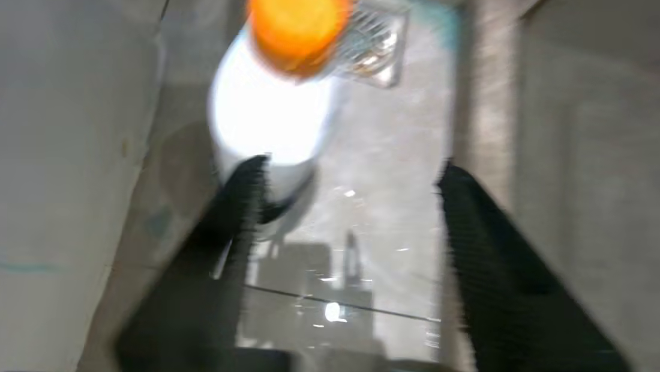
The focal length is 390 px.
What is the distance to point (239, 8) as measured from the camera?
1.343 feet

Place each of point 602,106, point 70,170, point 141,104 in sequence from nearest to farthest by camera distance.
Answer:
point 70,170 < point 141,104 < point 602,106

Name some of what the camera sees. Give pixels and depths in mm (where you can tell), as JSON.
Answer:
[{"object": "orange cap", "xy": [299, 19]}, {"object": "floor drain grate", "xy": [377, 51], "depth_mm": 435}]

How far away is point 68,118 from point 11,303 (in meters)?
0.115

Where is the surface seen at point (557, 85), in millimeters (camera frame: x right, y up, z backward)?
(240, 106, -415)

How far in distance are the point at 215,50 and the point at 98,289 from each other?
250 millimetres

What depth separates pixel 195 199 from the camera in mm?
354

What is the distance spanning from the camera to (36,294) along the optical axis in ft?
0.779

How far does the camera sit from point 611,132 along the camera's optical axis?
16.78 inches

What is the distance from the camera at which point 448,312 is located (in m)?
0.370

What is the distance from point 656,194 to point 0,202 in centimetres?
57.4

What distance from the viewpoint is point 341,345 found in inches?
13.59

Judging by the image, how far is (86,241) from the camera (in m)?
0.282

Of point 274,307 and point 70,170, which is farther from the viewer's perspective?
point 274,307

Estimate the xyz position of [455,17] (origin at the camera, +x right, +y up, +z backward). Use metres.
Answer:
(0.147, 0.197, -0.460)

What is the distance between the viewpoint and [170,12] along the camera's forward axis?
0.389 meters

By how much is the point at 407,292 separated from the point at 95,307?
0.896 ft
